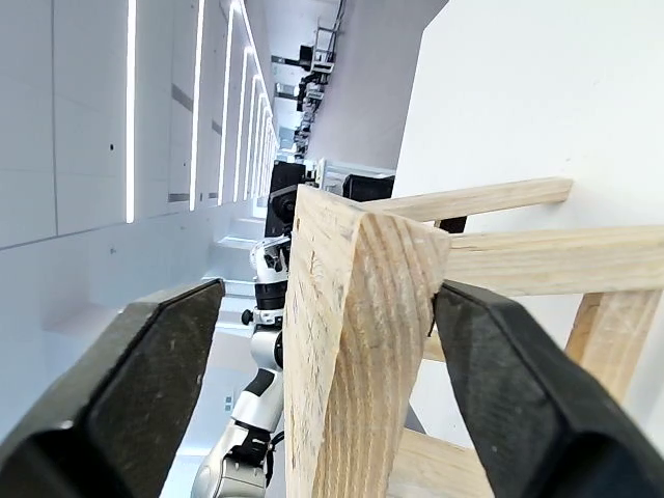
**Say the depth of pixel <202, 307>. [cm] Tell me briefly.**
Roughly 8.6 cm from the viewpoint.

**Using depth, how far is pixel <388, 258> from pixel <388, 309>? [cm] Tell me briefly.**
Roughly 1.9 cm.

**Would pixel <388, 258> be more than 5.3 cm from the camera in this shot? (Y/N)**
Y

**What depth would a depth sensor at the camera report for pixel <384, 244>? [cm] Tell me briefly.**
Maybe 8.5 cm.

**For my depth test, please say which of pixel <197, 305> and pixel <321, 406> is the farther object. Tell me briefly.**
Pixel <321, 406> is further.

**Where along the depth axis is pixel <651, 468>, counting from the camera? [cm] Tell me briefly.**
About 6.6 cm.

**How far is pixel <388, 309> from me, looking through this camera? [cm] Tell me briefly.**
Estimated at 9.7 cm.

